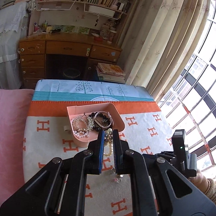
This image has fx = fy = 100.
d_depth(the spot at (50, 66), the spot at (29, 59)): 10.4 inches
the spot at (70, 70) depth value: 50.8 inches
farther object (the spot at (133, 76) | the spot at (51, 148)): The spot at (133, 76)
range to the stacked book seen at (111, 69): 37.0 inches
straight-line distance the stacked book seen at (111, 69) to the spot at (70, 70): 26.4 inches
the spot at (51, 148) to the spot at (50, 66) straight line: 45.6 inches
the spot at (128, 67) observed depth: 39.6 inches
the spot at (145, 128) z-depth: 16.8 inches
